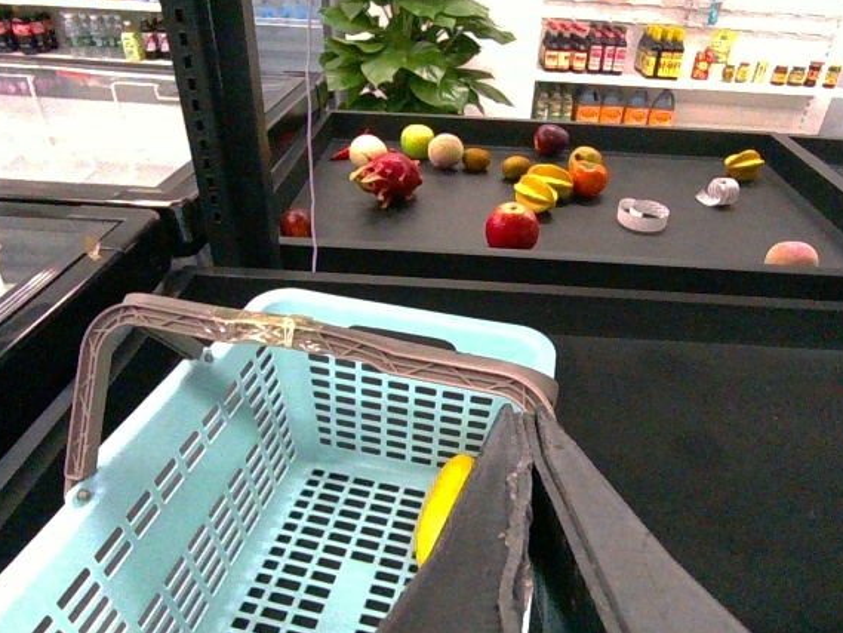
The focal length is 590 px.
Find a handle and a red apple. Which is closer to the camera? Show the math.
Handle: at (180, 323), depth ≈ 34.7 cm
Red apple: at (511, 227), depth ≈ 105.0 cm
Comparison: 34.7 < 105.0
Closer to the camera: handle
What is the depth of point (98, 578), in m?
0.378
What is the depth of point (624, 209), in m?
1.224
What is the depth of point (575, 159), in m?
1.342
